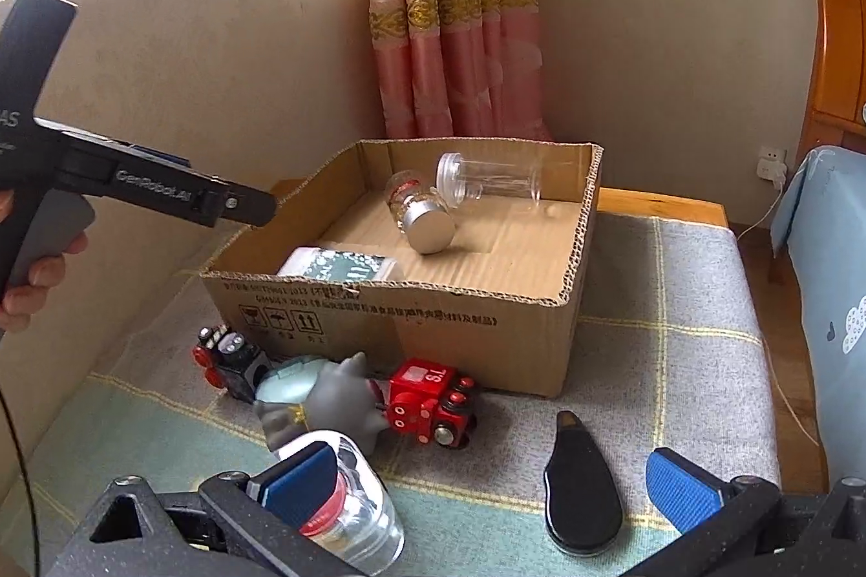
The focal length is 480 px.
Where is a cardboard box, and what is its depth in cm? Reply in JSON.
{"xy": [483, 327], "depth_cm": 26.5}
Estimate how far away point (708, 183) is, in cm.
130.5
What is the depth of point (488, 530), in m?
0.238
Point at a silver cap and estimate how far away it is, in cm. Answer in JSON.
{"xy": [421, 211], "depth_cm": 36.4}
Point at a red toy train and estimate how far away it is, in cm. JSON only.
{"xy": [432, 402], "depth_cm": 25.4}
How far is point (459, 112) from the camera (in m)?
0.779
